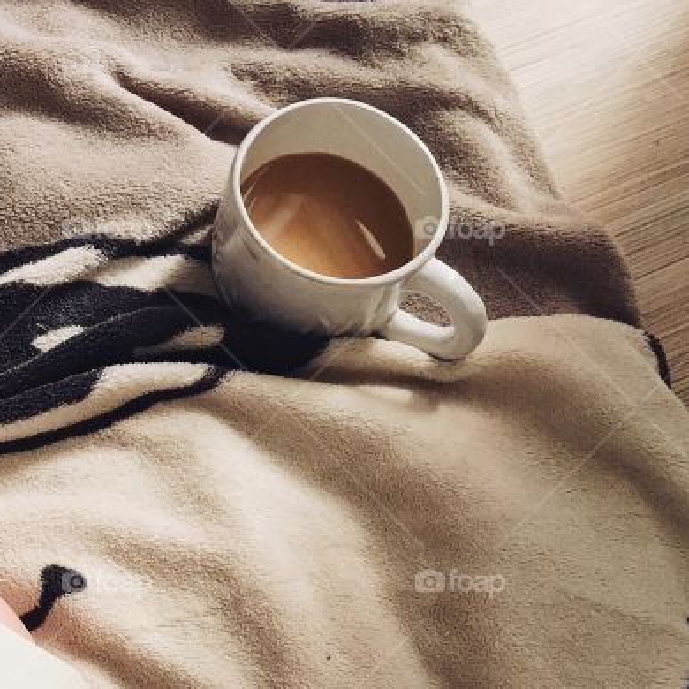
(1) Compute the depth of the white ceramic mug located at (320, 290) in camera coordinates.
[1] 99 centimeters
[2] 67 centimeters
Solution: [2] 67 centimeters
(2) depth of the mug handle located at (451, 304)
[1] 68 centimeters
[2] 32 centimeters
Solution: [1] 68 centimeters
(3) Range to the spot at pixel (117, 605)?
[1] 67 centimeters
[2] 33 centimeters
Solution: [1] 67 centimeters
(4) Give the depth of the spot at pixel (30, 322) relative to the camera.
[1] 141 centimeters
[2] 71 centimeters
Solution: [2] 71 centimeters
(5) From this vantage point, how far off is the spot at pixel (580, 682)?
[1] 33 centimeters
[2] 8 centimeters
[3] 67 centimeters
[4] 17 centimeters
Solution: [3] 67 centimeters
